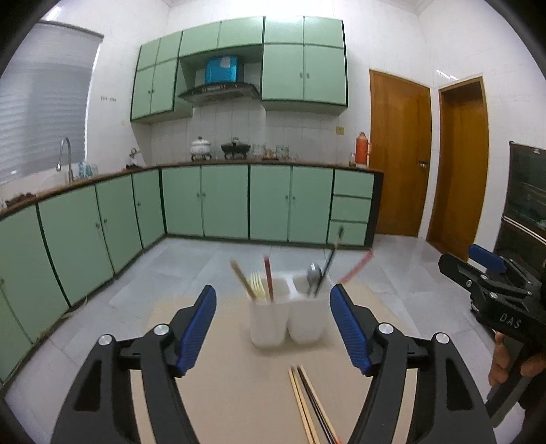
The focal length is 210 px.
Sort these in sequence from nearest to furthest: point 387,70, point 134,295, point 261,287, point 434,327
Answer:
point 261,287 < point 434,327 < point 134,295 < point 387,70

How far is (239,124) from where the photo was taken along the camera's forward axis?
2.118 meters

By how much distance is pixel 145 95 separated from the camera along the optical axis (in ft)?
5.356

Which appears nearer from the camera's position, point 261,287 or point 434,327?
point 261,287

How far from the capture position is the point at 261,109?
6.683 ft

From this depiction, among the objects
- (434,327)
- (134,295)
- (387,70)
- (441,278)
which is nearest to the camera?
(434,327)

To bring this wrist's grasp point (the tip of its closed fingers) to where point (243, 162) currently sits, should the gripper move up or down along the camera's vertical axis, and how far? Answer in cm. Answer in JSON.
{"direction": "up", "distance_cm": 65.1}

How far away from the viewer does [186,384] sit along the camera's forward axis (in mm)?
258

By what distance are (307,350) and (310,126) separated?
221.5 cm

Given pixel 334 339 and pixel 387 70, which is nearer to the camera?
pixel 334 339

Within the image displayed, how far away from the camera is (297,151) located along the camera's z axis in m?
2.171

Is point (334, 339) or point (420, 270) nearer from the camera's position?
point (334, 339)

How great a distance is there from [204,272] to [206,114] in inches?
71.45

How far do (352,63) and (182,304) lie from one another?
2.704 metres

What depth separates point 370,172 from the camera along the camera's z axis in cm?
165.1

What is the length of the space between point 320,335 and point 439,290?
5.092ft

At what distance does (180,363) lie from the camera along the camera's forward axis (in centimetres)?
6.1

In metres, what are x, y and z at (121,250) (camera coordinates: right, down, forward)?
(-1.209, 0.144, 1.342)

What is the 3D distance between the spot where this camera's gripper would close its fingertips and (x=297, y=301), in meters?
0.209

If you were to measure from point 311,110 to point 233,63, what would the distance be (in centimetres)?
97.5

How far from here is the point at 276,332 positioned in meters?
0.347

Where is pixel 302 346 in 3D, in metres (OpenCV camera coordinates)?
(0.057, 0.221, 0.360)

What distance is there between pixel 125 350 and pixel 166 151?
2.798m

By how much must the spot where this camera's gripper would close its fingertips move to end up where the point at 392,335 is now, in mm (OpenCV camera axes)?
(48, 7, -64)

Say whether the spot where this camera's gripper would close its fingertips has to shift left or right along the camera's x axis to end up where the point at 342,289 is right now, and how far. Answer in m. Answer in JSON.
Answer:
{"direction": "right", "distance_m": 0.038}

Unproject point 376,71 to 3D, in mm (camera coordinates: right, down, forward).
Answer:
(1206, -1877, 1680)

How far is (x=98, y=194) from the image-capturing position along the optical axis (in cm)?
105.5
